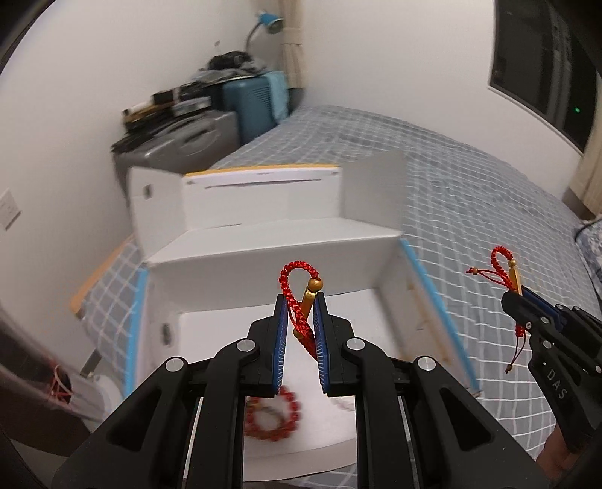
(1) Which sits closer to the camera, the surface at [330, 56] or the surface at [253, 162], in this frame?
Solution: surface at [253, 162]
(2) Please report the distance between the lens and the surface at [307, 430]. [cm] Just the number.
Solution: 21.8
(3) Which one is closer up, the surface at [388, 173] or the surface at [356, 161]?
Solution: surface at [388, 173]
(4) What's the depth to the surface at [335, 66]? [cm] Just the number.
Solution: 90.3
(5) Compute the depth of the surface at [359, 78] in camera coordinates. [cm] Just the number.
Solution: 90.7
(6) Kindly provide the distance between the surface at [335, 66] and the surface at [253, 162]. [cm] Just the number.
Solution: 75.8
